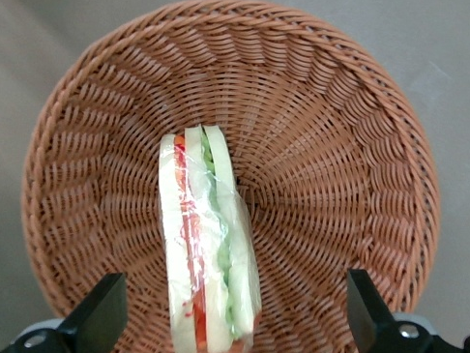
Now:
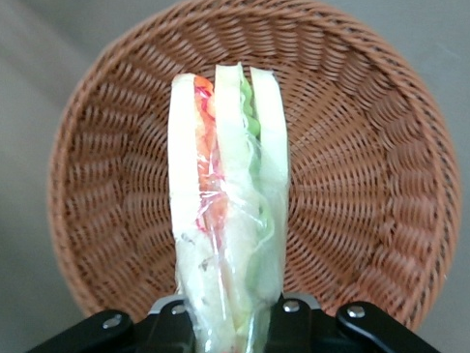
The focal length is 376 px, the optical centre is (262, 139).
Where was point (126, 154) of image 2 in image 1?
[106, 153]
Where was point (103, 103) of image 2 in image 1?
[84, 103]
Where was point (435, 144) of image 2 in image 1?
[418, 168]
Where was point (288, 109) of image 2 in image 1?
[274, 120]
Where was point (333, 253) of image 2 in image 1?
[309, 266]
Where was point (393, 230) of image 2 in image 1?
[370, 247]
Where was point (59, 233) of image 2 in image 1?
[32, 233]
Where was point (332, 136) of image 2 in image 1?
[316, 150]
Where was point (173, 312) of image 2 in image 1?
on the gripper
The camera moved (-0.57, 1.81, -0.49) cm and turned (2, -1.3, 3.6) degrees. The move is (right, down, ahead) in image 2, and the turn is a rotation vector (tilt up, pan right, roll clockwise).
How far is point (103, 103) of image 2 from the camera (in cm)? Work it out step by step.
In image 1: (84, 103)
Lens distortion: small
With the camera's turn undone = (84, 103) rotated by (-2, 1.3, -3.6) degrees = (93, 127)
Shift in y = 127 − 103 = 24 px
Pixels from centre = 127 − 139 = -12 px
Depth = (focal length × move down − pixels from centre × move ahead) / shift = (376 × 1.81 − (-12) × (-0.49)) / 24 = (680.56 − 5.88) / 24 = 674.68 / 24 = 28.1 cm
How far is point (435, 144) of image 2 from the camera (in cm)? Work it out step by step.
In image 1: (418, 168)
Lens distortion: small
With the camera's turn undone = (418, 168) rotated by (-2, 1.3, -3.6) degrees = (431, 171)
Shift in y = 171 − 144 = 27 px
Pixels from centre = 171 − 139 = 32 px
Depth = (focal length × move down − pixels from centre × move ahead) / shift = (376 × 1.81 − 32 × (-0.49)) / 27 = (680.56 − (-15.68)) / 27 = 696.24 / 27 = 25.8 cm
